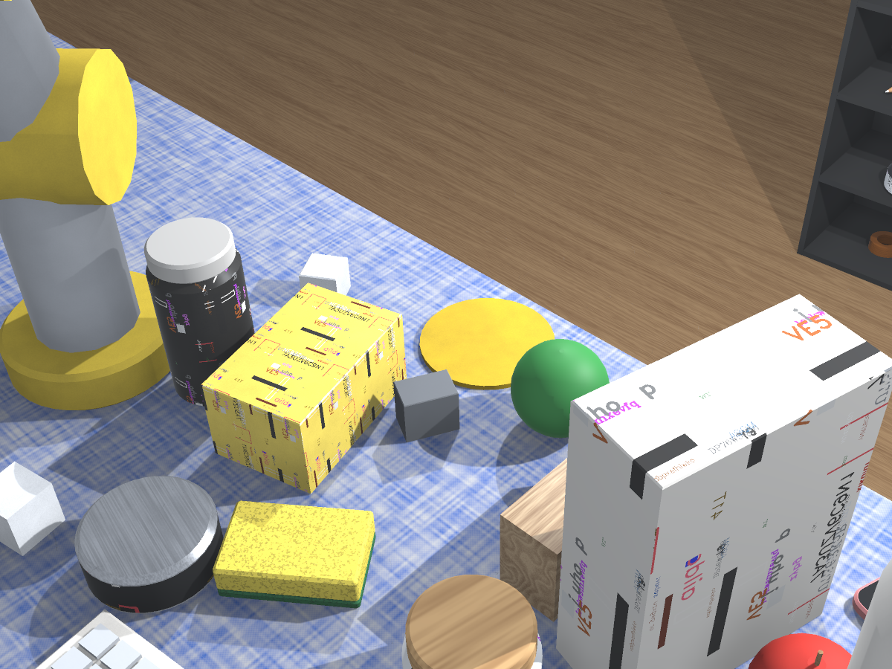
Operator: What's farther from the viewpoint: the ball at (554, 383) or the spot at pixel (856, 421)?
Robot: The ball at (554, 383)
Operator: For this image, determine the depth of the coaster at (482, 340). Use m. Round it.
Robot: 0.84 metres
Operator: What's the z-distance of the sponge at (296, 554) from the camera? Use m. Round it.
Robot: 0.66 metres
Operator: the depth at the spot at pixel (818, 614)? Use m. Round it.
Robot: 0.64 metres
